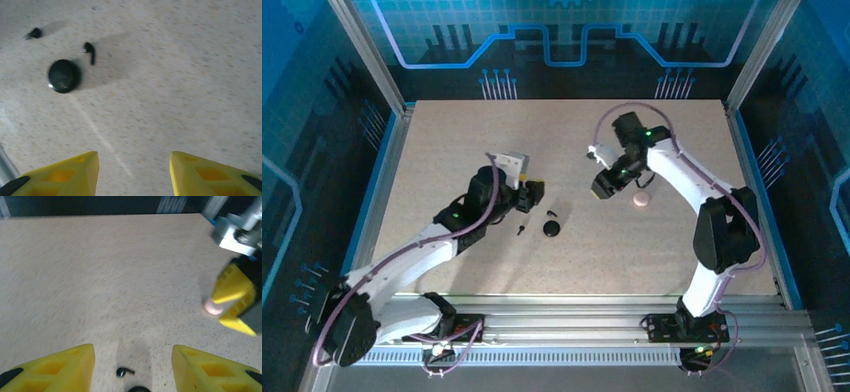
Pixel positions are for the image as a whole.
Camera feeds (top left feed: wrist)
What's the approach distance from the fingertips to the black earbud at <89, 48>? I need it in inches. A rough figure will do.
I'd say 6 inches.

You're trying to reach the black earbud at <89, 48>. Move left or right?
Left, as far as I can tell.

